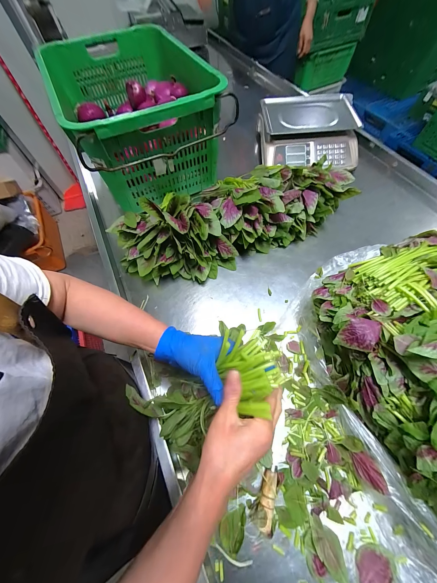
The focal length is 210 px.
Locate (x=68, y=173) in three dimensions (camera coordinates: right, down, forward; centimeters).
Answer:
(-117.3, -92.4, 167.5)

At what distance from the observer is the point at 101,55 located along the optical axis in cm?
74.1

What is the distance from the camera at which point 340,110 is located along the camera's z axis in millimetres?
886

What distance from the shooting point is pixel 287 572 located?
14.58 inches

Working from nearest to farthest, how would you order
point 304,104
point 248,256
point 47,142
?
point 248,256 → point 304,104 → point 47,142

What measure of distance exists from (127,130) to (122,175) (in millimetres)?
142

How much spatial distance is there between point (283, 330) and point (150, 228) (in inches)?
17.04

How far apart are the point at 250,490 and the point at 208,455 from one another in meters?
0.280

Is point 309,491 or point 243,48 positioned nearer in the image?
point 309,491

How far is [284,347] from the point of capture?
20.71 inches

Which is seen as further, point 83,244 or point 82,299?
point 83,244

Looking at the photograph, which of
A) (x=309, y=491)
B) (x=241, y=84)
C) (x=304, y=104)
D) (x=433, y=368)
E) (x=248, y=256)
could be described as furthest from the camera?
(x=241, y=84)

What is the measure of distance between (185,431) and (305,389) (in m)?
0.275

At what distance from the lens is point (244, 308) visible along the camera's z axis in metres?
0.581

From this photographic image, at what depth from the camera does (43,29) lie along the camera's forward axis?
98.5cm

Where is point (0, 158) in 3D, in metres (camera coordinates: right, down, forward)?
(-1.334, -0.813, 1.313)

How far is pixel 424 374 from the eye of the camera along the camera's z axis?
0.331m

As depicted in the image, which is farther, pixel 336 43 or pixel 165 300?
pixel 336 43

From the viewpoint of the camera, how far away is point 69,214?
179.7 cm

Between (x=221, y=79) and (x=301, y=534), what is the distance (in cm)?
98.6

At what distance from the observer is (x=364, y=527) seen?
0.392 metres

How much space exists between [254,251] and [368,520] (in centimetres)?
62.8

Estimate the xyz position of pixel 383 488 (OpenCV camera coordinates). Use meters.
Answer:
(0.282, 0.336, 0.366)
